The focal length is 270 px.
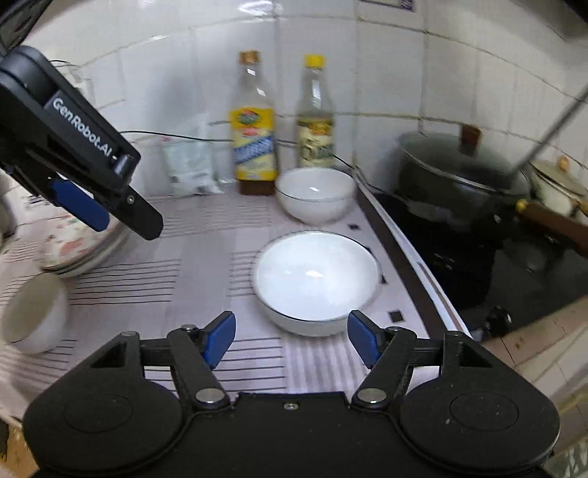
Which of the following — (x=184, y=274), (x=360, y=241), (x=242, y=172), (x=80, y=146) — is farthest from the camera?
(x=242, y=172)

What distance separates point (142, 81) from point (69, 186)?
0.406m

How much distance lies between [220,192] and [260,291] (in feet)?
1.098

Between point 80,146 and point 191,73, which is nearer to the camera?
point 80,146

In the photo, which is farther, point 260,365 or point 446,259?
point 446,259

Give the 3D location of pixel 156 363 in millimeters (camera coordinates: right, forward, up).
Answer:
(-47, 83, -38)

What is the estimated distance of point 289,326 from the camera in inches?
9.17

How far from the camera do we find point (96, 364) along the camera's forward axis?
6.5cm

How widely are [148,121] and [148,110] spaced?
25 mm

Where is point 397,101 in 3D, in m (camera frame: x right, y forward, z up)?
(0.225, 0.474, 0.321)

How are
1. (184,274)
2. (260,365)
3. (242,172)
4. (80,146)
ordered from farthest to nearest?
(242,172) → (184,274) → (260,365) → (80,146)

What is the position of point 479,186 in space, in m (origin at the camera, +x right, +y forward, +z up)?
(0.258, 0.299, 0.093)

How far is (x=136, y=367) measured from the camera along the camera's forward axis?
6.6cm

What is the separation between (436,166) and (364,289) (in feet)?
0.760

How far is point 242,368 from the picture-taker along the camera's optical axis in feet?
0.794

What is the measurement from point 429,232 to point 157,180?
0.545m

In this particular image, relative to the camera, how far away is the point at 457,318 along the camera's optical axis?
26.4cm

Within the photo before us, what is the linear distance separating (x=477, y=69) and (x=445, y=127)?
0.185m

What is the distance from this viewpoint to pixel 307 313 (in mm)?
275

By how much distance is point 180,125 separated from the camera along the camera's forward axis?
44.4 centimetres

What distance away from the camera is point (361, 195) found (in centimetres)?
48.4

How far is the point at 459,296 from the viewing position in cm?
37.3

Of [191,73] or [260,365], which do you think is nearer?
[260,365]
